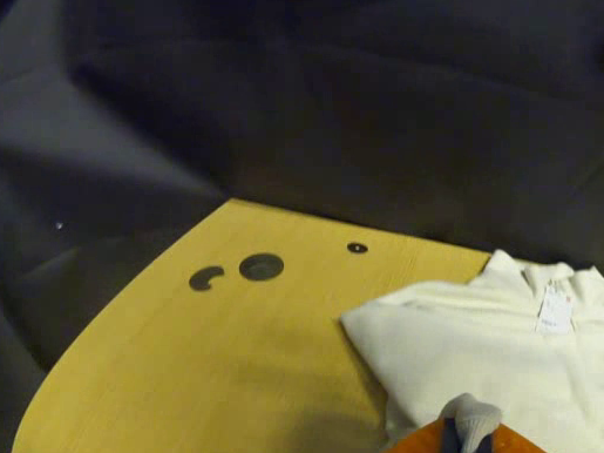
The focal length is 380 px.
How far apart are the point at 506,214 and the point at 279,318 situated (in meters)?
0.27

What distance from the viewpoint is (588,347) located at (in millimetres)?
270

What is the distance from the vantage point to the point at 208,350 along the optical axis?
342mm

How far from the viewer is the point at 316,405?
282mm

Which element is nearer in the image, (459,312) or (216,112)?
(459,312)

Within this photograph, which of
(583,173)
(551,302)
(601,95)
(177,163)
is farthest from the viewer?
(177,163)

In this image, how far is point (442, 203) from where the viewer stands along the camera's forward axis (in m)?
0.39

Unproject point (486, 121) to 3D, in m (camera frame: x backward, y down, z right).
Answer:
(-0.293, -0.111, 0.154)

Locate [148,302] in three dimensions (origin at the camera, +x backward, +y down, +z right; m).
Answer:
(-0.419, 0.090, -0.193)

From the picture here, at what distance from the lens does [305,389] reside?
11.64 inches

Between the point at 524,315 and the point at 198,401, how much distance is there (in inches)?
13.20

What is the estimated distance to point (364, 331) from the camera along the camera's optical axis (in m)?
0.32

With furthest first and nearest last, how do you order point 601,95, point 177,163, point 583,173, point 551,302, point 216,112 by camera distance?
point 177,163 → point 216,112 → point 551,302 → point 583,173 → point 601,95

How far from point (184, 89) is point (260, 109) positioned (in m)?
0.11

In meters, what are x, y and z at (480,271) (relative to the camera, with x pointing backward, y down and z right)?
(-0.405, 0.061, 0.210)

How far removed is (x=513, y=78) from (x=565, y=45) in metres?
0.06

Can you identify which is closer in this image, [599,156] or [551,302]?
[599,156]

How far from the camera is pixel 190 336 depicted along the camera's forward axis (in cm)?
36.1

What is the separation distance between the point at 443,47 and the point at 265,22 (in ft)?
0.56

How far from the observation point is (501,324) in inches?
12.37

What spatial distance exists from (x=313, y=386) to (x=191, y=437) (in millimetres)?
122

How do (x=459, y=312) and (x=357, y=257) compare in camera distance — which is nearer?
(x=459, y=312)

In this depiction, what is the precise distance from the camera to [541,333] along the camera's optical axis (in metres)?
0.30
